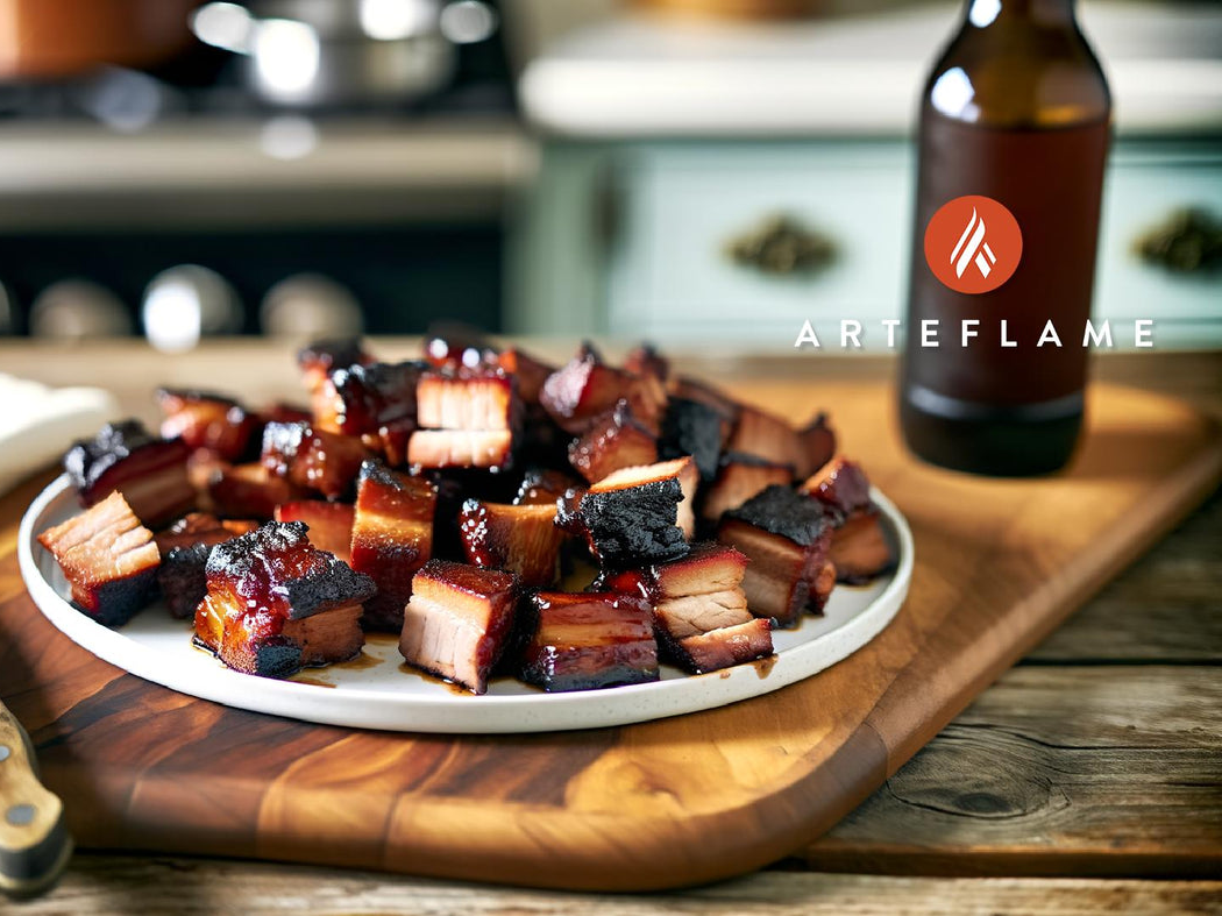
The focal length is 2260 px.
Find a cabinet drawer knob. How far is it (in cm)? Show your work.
Position in the image: (782, 248)
Endpoints: (725, 247), (836, 249)
Size in the image = √((836 − 725)² + (249 − 247)²) = 111 px
Real size ≈ 7.0 cm
Depth = focal length × real size ÷ size in the image = 2260 × 7.0 ÷ 111 = 142.5 cm
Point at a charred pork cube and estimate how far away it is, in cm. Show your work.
Position in the image: (279, 603)
Endpoints: (204, 595), (361, 612)
Size in the image = √((361 − 204)² + (612 − 595)²) = 158 px
Real size ≈ 5.0 cm
Depth = focal length × real size ÷ size in the image = 2260 × 5.0 ÷ 158 = 71.5 cm
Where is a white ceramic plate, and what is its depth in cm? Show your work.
Position in the image: (427, 697)
Endpoints: (29, 594), (876, 632)
Size in the image = √((876 − 29)² + (632 − 594)²) = 848 px
Real size ≈ 27.1 cm
Depth = focal length × real size ÷ size in the image = 2260 × 27.1 ÷ 848 = 72.2 cm
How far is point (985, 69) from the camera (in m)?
0.858
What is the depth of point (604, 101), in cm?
141.3
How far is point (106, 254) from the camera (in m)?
1.412
